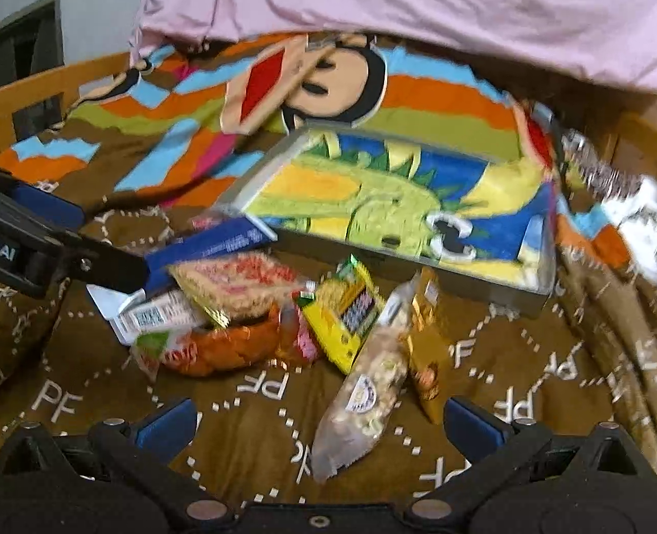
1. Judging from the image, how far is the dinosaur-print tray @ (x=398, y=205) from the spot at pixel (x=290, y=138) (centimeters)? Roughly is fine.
19cm
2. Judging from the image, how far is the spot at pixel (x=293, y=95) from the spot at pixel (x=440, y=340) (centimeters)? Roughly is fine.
51cm
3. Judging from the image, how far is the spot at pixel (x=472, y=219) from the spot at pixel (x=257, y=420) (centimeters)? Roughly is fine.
34cm
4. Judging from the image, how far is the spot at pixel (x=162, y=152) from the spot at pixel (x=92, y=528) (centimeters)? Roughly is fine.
53cm
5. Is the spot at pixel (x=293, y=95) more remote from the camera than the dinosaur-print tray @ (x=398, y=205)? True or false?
true
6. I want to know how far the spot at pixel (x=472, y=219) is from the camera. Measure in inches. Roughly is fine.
17in
